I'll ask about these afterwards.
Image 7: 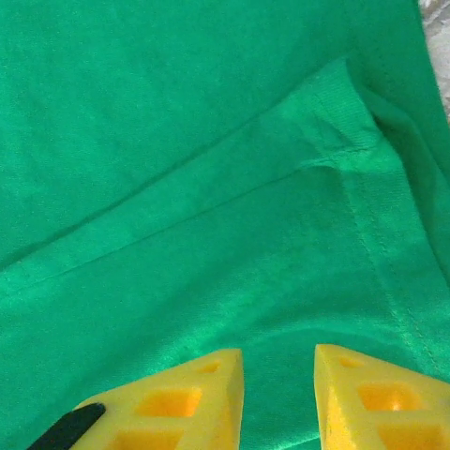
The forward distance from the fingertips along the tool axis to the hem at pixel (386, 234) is 4.5 cm.
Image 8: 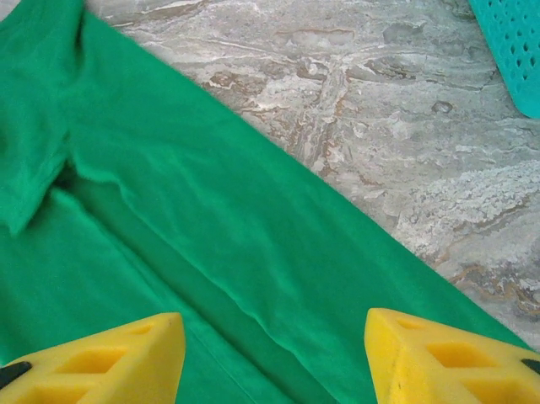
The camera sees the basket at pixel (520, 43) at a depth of 20.2 cm.
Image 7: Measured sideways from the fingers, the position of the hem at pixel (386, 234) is 3.8 cm to the right.
